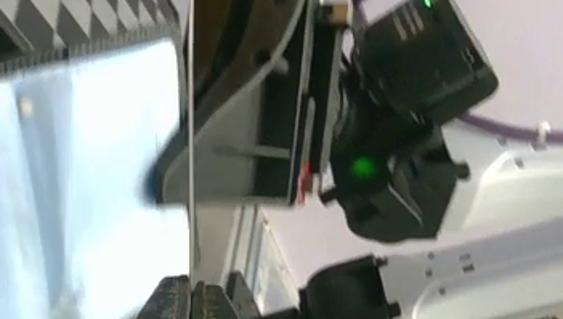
What is the direct line distance between point (212, 4) and point (196, 52)? In cm, please. Number only.
2.6
Tell me the distance between the camera and point (0, 15). In cm, please. Number only.
37.2
Give me the depth of point (196, 52). In cm, please. Number only.
30.9
How far away does point (53, 96) sit from the point where this was shot? In cm, please. Number only.
21.1
Is point (212, 4) nearer to the camera than point (449, 47), or the other way round?
point (212, 4)
Depth to point (154, 12), please. In cm, please. Number only.
65.8
Please report the distance between the lens and point (10, 4). In cm, please. Number only.
38.7
